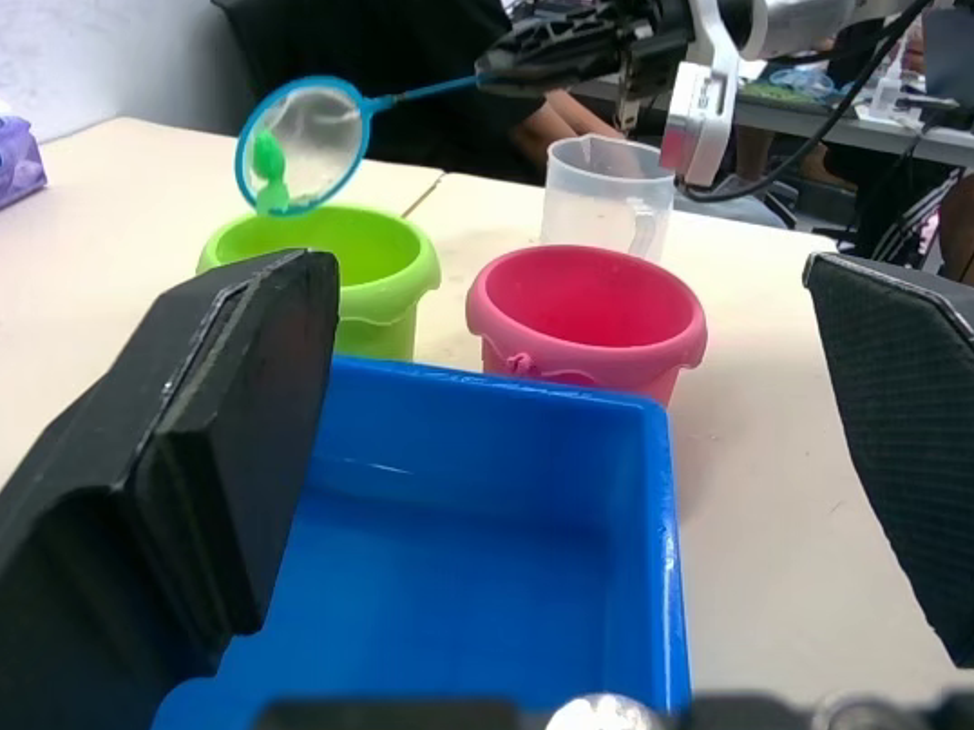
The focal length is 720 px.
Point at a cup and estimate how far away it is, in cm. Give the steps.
Location: (609, 194)
Edge pixels: (545, 185), (672, 205)
Span in pixels = sqrt((672 - 545)^2 + (205 - 185)^2) = 129 px
Physical span ≈ 8.5 cm
Distance from the camera = focal length * physical span / span in pixels = 720 * 8.5 / 129 = 47.4 cm
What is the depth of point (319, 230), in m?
0.418
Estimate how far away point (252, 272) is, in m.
0.077
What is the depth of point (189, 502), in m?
0.061
